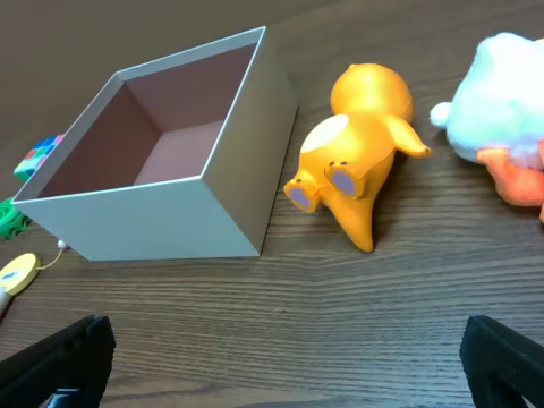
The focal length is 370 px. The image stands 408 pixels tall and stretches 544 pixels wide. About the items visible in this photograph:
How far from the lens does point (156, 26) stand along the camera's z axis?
2.073 feet

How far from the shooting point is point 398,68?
1.226 feet

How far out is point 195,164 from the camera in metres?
0.398

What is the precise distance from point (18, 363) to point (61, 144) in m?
0.325

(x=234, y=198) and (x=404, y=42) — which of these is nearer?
(x=234, y=198)

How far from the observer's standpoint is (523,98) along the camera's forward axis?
20.1 cm

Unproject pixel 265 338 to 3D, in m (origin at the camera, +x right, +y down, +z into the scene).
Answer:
(-0.004, 0.087, 0.240)

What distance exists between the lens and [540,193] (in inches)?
8.33

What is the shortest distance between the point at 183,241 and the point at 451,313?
198 mm

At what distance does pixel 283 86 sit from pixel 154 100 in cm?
16.5

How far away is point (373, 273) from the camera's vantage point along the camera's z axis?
0.786ft

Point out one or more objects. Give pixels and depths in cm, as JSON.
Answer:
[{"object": "orange plush", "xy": [359, 159], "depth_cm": 22.2}, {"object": "white plush duck", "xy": [518, 113], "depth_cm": 20.4}]

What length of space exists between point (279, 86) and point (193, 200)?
0.162m

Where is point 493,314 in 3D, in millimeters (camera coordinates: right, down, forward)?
(122, 61, 197)

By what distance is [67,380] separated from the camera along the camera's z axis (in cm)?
8.0

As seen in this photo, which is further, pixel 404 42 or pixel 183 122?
pixel 183 122

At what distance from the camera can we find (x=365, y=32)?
44.8 cm

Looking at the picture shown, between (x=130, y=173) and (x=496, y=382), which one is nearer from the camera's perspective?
(x=496, y=382)
